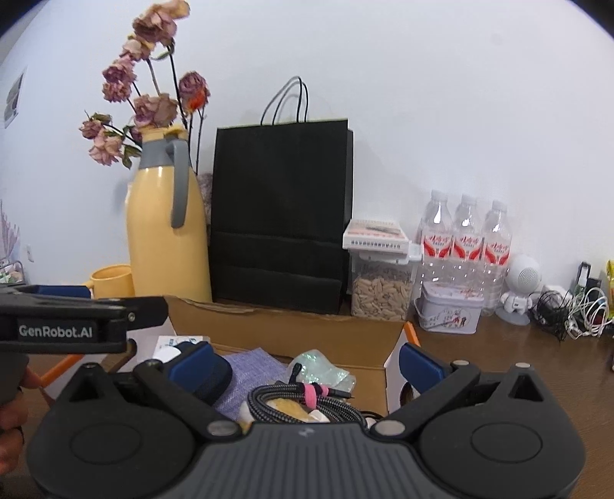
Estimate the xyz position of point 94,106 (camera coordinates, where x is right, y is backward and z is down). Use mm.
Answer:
(-710, -618, -569)

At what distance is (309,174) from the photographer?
0.440 m

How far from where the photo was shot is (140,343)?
302 millimetres

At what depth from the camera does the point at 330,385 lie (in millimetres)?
240

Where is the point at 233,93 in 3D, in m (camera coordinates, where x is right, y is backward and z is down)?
(-0.164, -0.525, -0.410)

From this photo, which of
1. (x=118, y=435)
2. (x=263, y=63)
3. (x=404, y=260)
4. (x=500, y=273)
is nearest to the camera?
(x=118, y=435)

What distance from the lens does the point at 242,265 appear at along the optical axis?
0.517m

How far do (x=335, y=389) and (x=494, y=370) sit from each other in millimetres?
254

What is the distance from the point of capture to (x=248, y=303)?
1.748 ft

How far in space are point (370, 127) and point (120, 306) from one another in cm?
52.5

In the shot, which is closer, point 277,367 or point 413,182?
point 277,367

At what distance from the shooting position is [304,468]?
0.044 metres

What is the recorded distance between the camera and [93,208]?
730mm

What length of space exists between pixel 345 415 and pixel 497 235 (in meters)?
0.449

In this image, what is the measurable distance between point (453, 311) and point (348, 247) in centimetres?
20.3

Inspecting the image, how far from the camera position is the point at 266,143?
0.451 meters

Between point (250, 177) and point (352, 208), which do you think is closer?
point (250, 177)

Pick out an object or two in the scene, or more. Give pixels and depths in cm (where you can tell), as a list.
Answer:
- open cardboard box (288, 326): 33.9 cm
- seed jar (380, 292): 44.7 cm
- small tin (449, 311): 42.0 cm
- pink strap (307, 399): 19.9 cm
- purple cloth (253, 369): 29.5 cm
- crumpled clear wrapper (326, 369)
